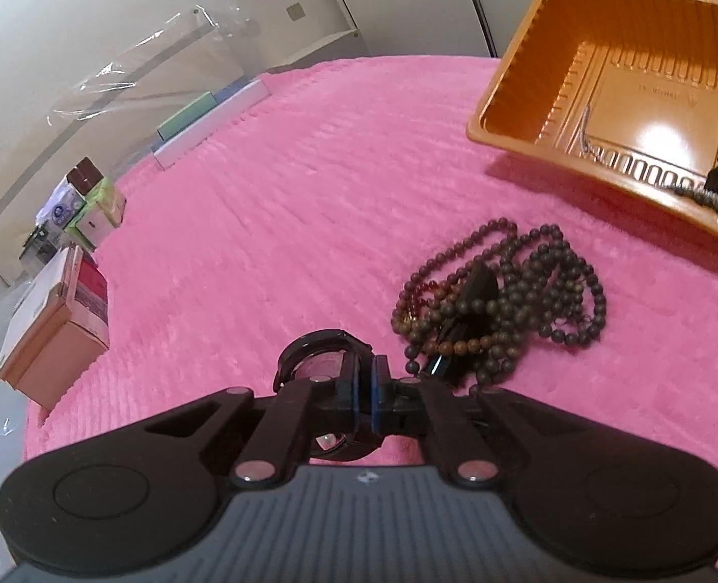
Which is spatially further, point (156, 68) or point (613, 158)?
point (156, 68)

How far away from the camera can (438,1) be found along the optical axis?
1.25 metres

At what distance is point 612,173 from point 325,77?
758mm

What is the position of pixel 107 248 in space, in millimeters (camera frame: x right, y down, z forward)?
(-528, -83, 666)

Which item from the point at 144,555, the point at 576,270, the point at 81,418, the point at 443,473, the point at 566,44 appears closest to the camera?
the point at 144,555

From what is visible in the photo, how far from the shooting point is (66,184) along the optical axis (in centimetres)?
68.4

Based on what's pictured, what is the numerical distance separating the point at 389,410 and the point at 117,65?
1.87 metres

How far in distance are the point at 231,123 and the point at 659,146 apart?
0.89 metres

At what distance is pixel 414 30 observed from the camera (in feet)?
4.87

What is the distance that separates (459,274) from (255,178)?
0.38m

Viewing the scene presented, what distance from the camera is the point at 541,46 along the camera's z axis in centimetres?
27.5

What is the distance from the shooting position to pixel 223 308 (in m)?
0.34

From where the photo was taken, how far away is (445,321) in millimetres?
210

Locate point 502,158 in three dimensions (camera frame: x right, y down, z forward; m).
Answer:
(0.132, -0.121, 0.317)

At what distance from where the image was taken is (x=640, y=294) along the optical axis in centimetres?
17.9

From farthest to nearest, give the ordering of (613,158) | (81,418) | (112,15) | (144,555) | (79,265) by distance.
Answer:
1. (112,15)
2. (79,265)
3. (81,418)
4. (613,158)
5. (144,555)

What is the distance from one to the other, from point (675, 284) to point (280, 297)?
0.970ft

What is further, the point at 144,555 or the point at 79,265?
the point at 79,265

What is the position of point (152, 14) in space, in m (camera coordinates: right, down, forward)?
(-0.975, -1.257, 1.201)

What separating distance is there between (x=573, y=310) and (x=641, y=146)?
6.92 inches

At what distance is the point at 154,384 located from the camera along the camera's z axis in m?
0.31

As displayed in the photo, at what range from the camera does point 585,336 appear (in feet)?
0.58
